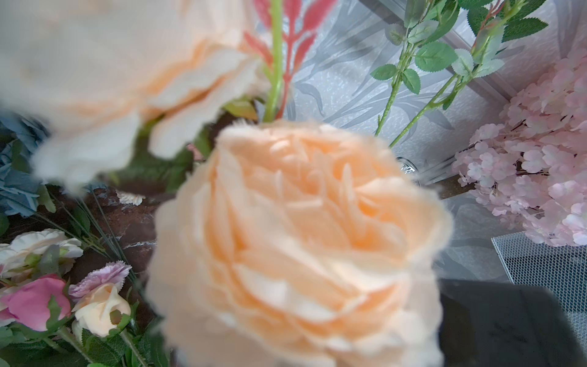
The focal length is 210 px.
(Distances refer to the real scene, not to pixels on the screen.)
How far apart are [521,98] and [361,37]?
40.2 cm

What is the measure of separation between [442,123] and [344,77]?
0.37 m

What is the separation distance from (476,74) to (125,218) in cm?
54.7

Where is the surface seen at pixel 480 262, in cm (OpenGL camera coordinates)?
(60.7, -24.0, -65.9)

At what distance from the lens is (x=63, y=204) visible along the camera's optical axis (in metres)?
0.31

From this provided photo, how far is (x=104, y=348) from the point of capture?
250 mm

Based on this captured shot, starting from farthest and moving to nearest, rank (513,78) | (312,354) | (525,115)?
(513,78)
(525,115)
(312,354)

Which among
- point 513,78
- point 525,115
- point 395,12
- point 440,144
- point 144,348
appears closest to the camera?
point 144,348

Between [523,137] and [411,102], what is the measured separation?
0.767 ft

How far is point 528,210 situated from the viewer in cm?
40.1

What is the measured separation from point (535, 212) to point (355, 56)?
448 millimetres

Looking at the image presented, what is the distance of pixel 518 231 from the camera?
534 mm

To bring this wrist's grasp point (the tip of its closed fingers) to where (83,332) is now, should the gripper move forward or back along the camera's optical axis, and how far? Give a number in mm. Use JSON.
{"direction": "forward", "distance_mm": 148}

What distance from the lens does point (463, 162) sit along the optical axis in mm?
522

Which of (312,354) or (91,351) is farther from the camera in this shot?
(91,351)

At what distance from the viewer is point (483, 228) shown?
669 millimetres

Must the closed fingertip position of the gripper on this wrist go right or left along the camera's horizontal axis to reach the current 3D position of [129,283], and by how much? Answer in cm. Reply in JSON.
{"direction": "left", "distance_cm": 25.0}

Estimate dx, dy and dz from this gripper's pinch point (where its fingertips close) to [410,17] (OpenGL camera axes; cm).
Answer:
(13.7, 22.9, -14.2)

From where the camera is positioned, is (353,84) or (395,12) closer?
(395,12)

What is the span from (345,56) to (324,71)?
49 mm

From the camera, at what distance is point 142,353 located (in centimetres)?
27.0

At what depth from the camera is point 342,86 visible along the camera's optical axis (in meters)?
0.49

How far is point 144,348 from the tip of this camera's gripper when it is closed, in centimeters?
30.8

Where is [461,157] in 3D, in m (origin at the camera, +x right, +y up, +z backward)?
(0.450, 0.062, -0.546)

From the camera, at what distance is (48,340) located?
245 millimetres

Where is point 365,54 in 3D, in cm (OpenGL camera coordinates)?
(15.2, 24.8, -42.6)

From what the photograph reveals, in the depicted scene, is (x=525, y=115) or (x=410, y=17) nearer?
(x=410, y=17)
